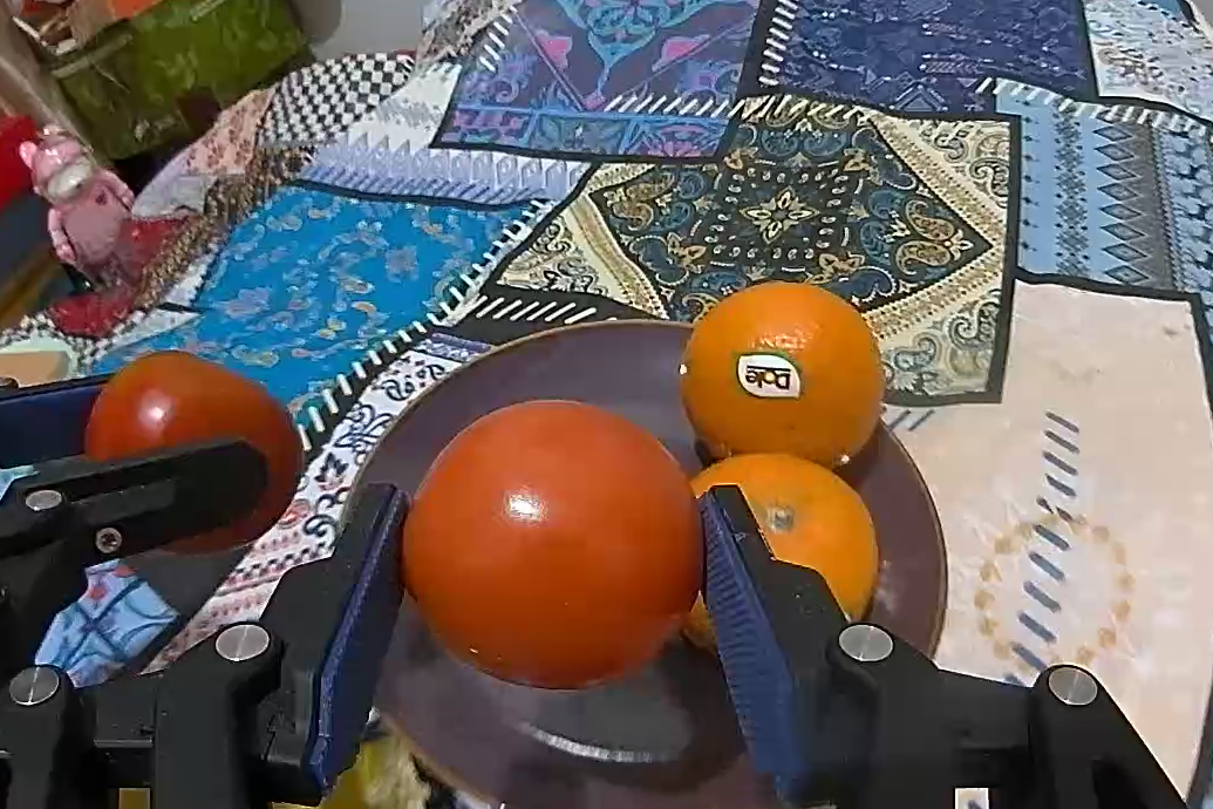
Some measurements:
- estimated depth of the tomato seen at <551, 534>: 97 millimeters.
- sensor-to-patchwork cloth seen at <948, 115> distance: 338 millimeters.
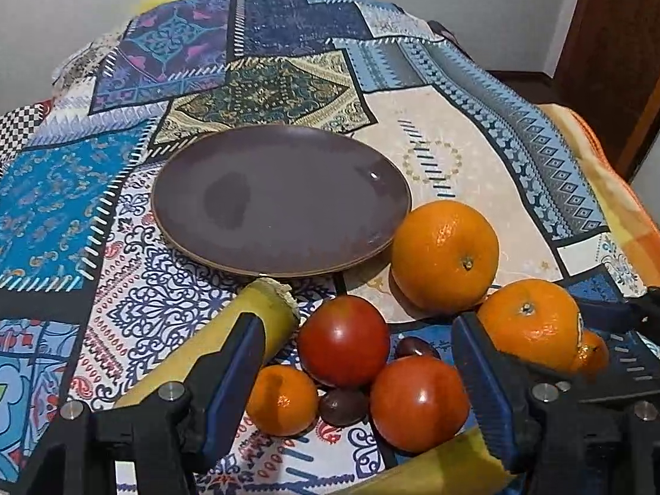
- estimated depth of the patchwork cloth seen at <59, 286>: 189 millimeters.
- sensor-to-long yellow-green fruit seen at <270, 299> distance: 178 millimeters.
